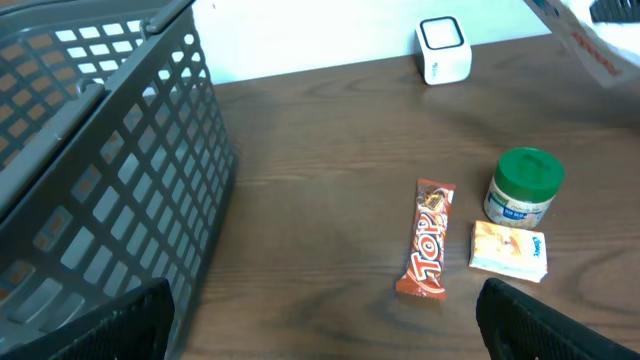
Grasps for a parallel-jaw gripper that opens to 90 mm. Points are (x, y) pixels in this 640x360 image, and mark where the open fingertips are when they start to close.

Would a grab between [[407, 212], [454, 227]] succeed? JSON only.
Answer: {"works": true}

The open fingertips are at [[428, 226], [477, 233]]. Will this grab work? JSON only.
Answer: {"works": false, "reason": "finger_hits_object"}

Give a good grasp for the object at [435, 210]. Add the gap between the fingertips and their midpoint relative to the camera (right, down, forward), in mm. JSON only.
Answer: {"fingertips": [[405, 228], [453, 236]], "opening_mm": 59, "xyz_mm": [137, 67, 416]}

